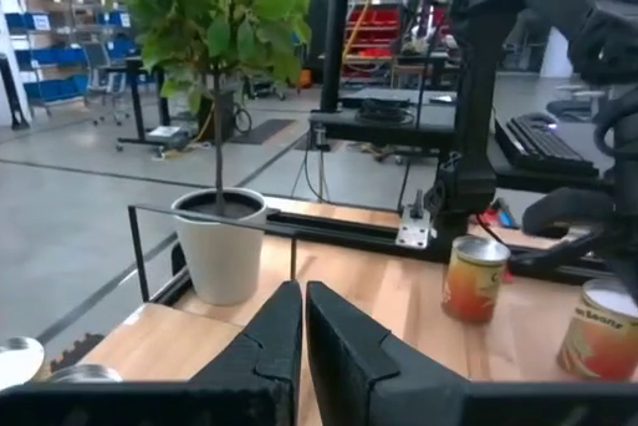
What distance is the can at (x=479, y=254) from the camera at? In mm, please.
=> Roughly 506mm from the viewpoint.
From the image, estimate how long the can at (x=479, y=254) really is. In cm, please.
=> That's around 11.2cm.
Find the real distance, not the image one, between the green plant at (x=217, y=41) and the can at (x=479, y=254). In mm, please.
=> It's about 401mm.
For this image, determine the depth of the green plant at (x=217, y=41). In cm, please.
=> 40.7cm or so.
